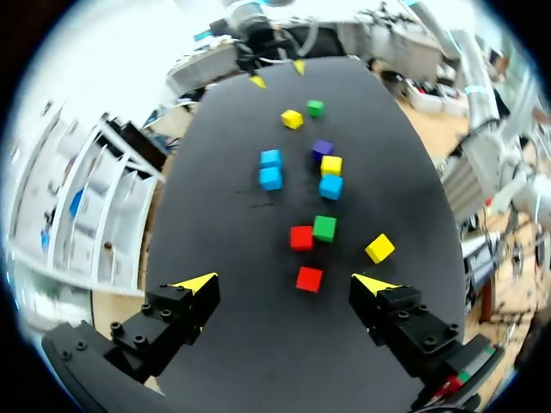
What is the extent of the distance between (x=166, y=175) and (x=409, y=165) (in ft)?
6.53

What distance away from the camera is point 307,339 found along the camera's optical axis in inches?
8.82

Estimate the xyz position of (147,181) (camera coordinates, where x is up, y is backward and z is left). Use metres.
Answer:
(0.278, -1.398, 1.336)

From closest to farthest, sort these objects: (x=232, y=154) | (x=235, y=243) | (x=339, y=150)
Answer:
(x=235, y=243), (x=339, y=150), (x=232, y=154)

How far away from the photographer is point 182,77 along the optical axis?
2.08 metres

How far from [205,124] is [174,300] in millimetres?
594

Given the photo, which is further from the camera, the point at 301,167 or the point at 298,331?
the point at 301,167

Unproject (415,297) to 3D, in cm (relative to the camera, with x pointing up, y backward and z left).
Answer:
(-4.1, -6.1, -6.2)

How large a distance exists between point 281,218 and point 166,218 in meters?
0.30

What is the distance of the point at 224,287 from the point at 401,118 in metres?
0.55

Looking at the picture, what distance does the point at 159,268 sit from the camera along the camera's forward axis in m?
0.33

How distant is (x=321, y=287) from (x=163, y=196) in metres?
0.45

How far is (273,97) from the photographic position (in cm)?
48.1

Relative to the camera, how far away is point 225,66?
2.25m

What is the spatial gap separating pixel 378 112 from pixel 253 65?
32.9 cm

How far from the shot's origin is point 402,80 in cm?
118.5

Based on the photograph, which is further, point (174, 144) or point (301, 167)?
point (174, 144)

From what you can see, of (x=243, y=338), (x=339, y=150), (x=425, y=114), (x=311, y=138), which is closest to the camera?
(x=243, y=338)

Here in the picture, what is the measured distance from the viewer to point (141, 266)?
118.6cm

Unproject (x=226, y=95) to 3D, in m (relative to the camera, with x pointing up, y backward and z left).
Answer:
(0.436, -0.567, 0.217)

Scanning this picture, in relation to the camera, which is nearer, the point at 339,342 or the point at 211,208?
the point at 339,342

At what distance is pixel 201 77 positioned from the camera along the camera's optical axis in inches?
91.69

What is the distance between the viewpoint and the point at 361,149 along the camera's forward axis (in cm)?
33.5
